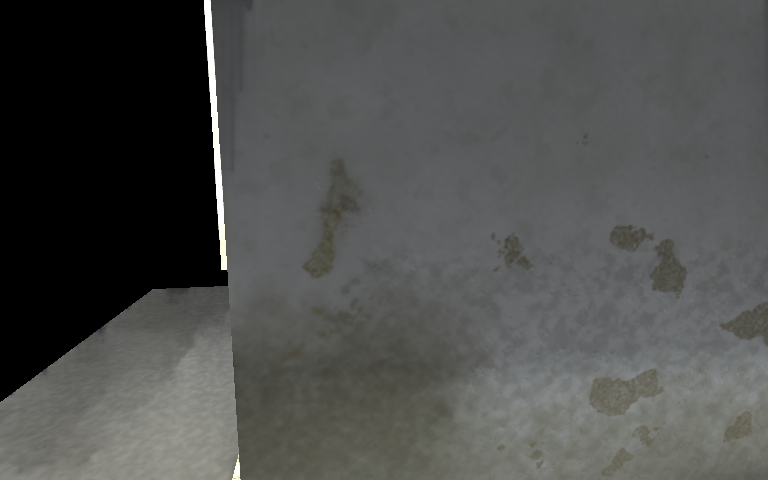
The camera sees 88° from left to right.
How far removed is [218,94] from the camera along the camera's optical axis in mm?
808

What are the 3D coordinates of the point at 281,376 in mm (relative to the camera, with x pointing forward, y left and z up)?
(933, 241, -321)

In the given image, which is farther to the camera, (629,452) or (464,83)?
(629,452)

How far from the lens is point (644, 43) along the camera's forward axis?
0.953m

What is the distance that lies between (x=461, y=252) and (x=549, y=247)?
23.3 centimetres

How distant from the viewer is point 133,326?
3196mm

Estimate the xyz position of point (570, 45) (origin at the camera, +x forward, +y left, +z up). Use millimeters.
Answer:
(921, -433, 451)

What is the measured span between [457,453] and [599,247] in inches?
25.85

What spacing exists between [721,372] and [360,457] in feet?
3.534

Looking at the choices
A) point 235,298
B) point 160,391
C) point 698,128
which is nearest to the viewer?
point 235,298

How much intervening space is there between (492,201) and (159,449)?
1.842 m

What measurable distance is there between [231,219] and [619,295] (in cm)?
99.8

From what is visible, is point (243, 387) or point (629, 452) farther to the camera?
point (629, 452)

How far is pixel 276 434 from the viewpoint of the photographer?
95.5cm

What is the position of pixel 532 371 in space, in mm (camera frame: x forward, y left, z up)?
(1053, -394, -349)

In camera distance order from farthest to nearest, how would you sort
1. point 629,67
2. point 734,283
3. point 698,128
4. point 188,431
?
point 188,431 > point 734,283 > point 698,128 > point 629,67

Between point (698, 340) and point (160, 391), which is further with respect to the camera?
point (160, 391)

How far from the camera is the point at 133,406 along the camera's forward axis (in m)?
2.115

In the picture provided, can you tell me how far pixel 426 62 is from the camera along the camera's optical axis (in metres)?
0.870

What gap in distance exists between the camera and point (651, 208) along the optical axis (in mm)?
1033

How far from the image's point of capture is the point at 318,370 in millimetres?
946

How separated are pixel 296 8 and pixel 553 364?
41.41 inches

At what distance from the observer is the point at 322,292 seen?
916mm
